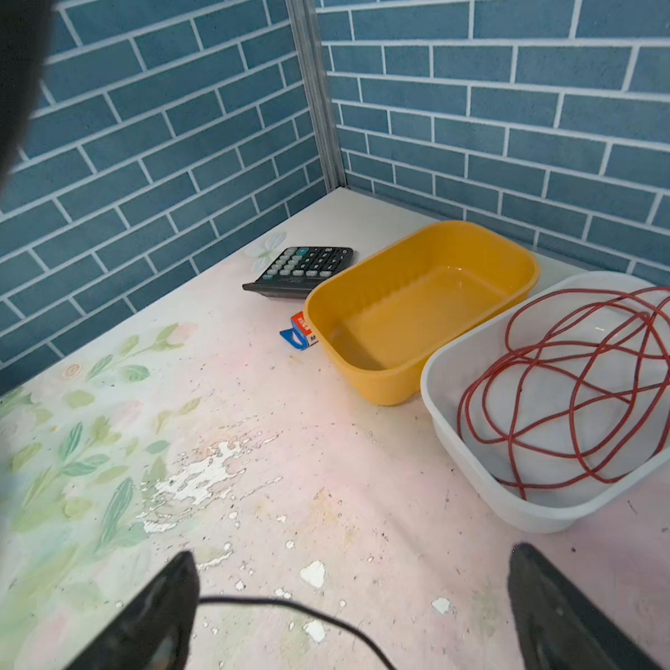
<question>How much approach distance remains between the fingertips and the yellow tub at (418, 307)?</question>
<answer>About 39.0 centimetres, forward only.</answer>
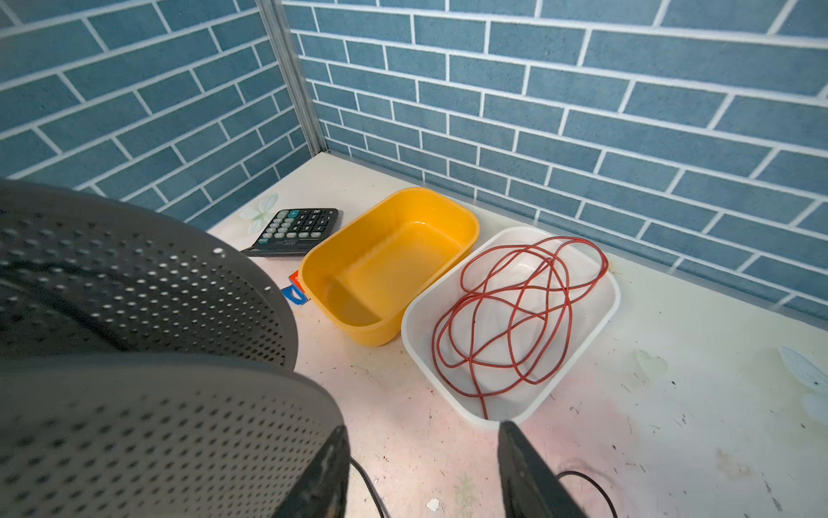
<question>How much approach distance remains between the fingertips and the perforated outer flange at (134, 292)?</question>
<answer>About 3.0 centimetres, forward only.</answer>
